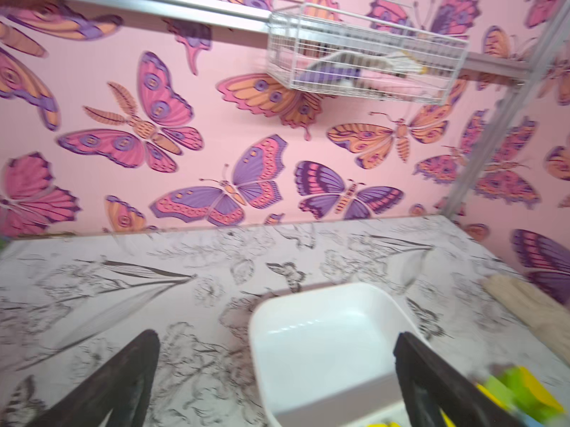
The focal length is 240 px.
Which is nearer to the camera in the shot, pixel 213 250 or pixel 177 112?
pixel 177 112

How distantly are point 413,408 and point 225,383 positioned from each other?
1.029ft

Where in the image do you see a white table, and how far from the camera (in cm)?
(96,296), 39.5 cm

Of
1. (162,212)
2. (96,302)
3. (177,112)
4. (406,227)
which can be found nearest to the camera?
(96,302)

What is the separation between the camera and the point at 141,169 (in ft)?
1.620

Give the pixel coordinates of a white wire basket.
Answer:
[365, 48]

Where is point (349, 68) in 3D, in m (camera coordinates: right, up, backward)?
(0.090, 0.191, -0.336)

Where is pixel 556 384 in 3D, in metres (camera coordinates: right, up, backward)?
(0.434, -0.255, -0.400)

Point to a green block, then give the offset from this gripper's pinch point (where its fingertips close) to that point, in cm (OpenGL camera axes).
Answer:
(511, 381), offset (34.7, -19.0, -28.2)

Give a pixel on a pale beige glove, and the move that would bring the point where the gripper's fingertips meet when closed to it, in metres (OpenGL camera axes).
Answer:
(547, 332), offset (0.495, -0.160, -0.371)

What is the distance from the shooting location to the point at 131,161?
0.481 m

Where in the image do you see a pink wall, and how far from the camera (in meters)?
(96, 93), 0.407 meters

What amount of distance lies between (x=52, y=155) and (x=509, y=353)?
0.890 metres

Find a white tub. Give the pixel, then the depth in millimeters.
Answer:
[321, 351], 378 millimeters

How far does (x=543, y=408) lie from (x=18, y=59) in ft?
3.003

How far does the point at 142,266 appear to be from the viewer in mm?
458

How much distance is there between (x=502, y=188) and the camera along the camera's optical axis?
684 mm

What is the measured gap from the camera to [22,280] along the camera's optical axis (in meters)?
0.398

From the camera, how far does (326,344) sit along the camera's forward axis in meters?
0.387

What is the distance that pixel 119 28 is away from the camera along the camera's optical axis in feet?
1.227

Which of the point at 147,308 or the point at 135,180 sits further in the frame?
the point at 135,180

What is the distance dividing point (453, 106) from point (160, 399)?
0.839 metres

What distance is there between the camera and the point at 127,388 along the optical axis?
0.253 ft
